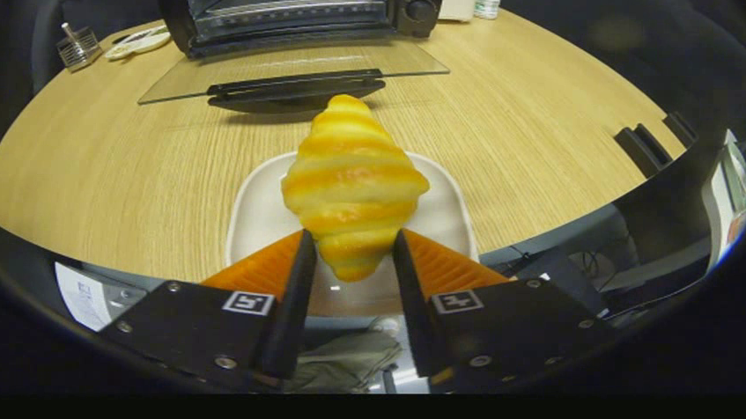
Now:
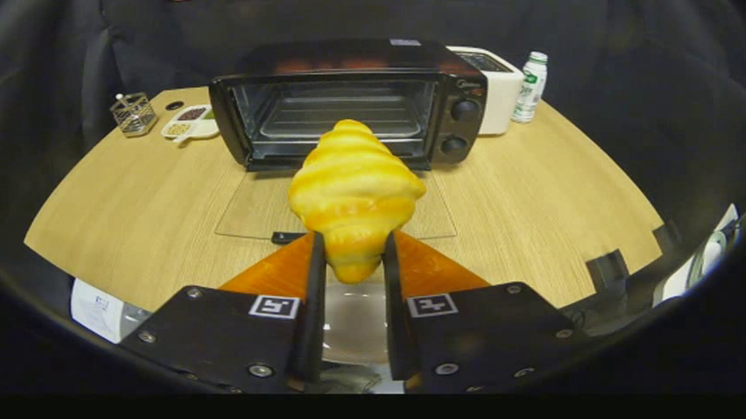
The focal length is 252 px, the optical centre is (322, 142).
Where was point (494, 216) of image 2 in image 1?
[483, 83]
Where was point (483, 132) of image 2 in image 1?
[445, 16]
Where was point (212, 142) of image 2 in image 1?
[158, 52]
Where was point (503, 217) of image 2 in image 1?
[493, 87]
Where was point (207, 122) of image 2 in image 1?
[153, 37]
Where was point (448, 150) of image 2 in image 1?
[414, 12]
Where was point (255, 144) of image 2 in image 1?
[199, 23]
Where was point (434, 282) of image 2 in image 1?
on the gripper
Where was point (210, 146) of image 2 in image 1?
[156, 56]
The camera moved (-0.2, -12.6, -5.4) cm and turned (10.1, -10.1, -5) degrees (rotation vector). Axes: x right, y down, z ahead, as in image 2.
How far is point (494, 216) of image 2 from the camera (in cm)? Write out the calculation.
In image 1: (483, 83)
Lens distortion: too large to triangulate
Estimated depth ≈ 27.8 cm
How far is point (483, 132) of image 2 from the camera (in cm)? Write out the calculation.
In image 1: (445, 16)
Lens distortion: too large to triangulate
Estimated depth ≈ 41.6 cm
